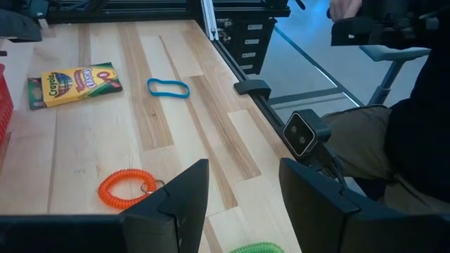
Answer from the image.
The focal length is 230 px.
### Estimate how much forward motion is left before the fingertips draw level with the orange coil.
11.8 centimetres

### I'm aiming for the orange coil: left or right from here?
left

